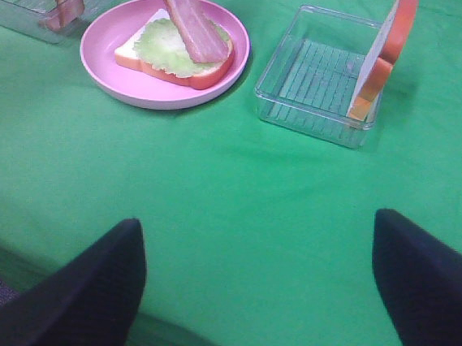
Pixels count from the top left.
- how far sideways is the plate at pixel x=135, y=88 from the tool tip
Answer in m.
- left: 0.134 m
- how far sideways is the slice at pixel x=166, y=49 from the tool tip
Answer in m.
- left: 0.098 m
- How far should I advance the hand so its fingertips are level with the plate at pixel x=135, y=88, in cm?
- 37.9 cm
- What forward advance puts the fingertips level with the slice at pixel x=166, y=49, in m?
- 0.402 m
